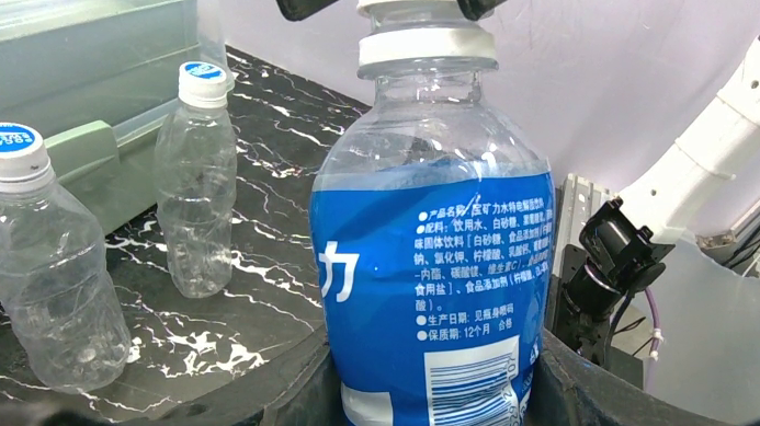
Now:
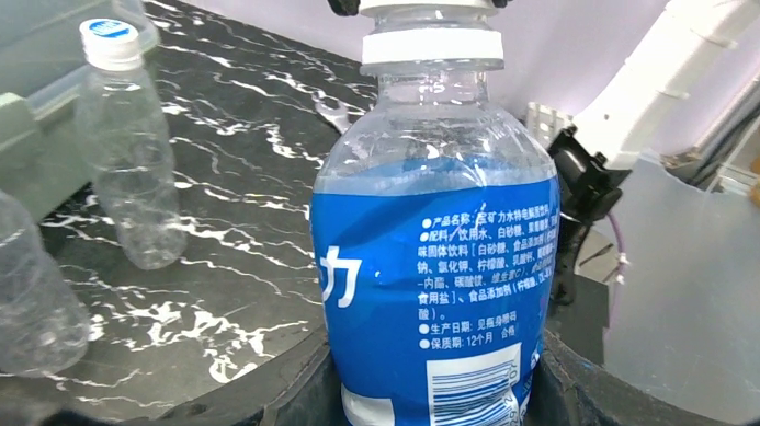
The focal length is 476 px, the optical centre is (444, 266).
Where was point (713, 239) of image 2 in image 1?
[749, 323]
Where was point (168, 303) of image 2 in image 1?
[206, 333]
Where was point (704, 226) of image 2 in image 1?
[740, 309]
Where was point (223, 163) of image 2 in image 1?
[273, 203]
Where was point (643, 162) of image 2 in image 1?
[680, 240]
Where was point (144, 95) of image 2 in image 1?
[221, 132]
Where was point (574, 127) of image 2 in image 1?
[619, 200]
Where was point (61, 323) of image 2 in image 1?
[105, 342]
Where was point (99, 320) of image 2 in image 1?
[138, 342]
